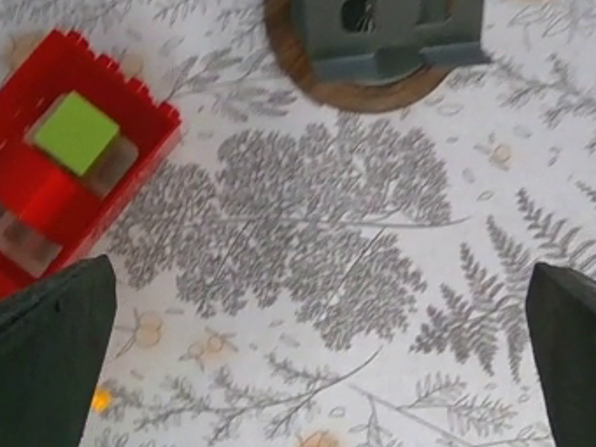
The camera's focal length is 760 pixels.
Does the width of the green block near (74, 137) fall short of 0.062m? Yes or no?
yes
I'm trying to figure out the layout here. Is the wooden coaster near (353, 97) on the left or the right of the green block near (74, 137) in the photo?
right
